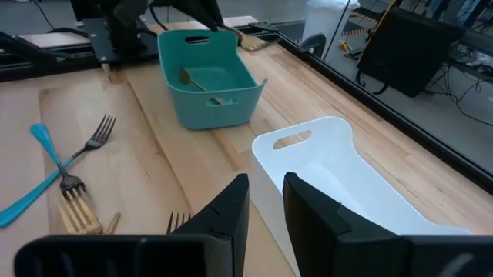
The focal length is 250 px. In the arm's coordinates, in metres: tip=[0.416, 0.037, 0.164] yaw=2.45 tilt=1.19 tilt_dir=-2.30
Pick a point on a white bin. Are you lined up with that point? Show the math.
White bin: at (339, 177)
Going straight down, the gripper lands: below the picture
Gap right in the picture ~ 0.134 m
Gap up in the picture ~ 0.147 m
Picture right, in the arm's axes = (cos(yaw), sin(yaw)) = (cos(2.45), sin(2.45)) = (-0.770, 0.638)
Picture up, in the arm's axes = (-sin(yaw), cos(yaw)) = (-0.638, -0.770)
Move = gap right * picture right + gap up * picture up = 0.134 * (-0.770, 0.638) + 0.147 * (-0.638, -0.770) = (-0.197, -0.028) m
Goal = tip + move = (0.416, 0.037) + (-0.197, -0.028) = (0.219, 0.009) m
Distance to move = sqrt((-0.197)**2 + (-0.028)**2) = 0.199 m
Lined up (within 0.02 m)? 0.199 >= 0.02, so no
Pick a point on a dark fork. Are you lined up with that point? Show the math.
Dark fork: at (88, 145)
Going straight down, the gripper lands: below the picture
Gap right in the picture ~ -0.205 m
Gap up in the picture ~ 0.172 m
Picture right, in the arm's axes = (cos(yaw), sin(yaw)) = (cos(2.45), sin(2.45)) = (-0.770, 0.638)
Picture up, in the arm's axes = (-sin(yaw), cos(yaw)) = (-0.638, -0.770)
Move = gap right * picture right + gap up * picture up = -0.205 * (-0.770, 0.638) + 0.172 * (-0.638, -0.770) = (0.048, -0.263) m
Goal = tip + move = (0.416, 0.037) + (0.048, -0.263) = (0.464, -0.226) m
Distance to move = sqrt(0.048**2 + (-0.263)**2) = 0.267 m
Lined up (within 0.02 m)? 0.267 >= 0.02, so no
